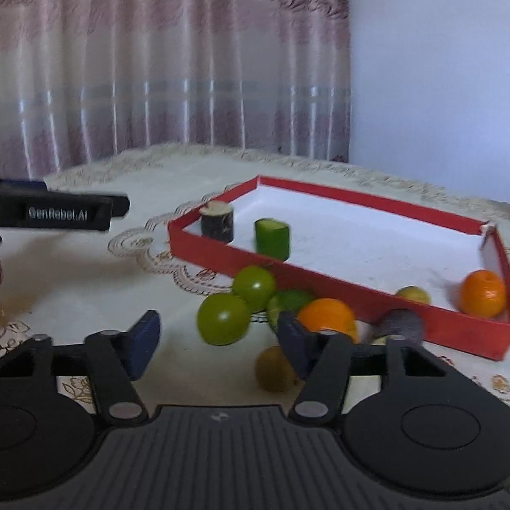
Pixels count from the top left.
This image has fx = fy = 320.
The actual distance between the orange seen at column 326, row 313 and the small fruit seen at column 222, row 319 is close to 6 cm.
Edge to edge, the small fruit seen at column 222, row 319 spans 3 cm.
The small fruit seen at column 222, row 319 is at a depth of 20 cm.
The z-distance from the camera to the orange seen at column 326, row 313 is 17 cm.
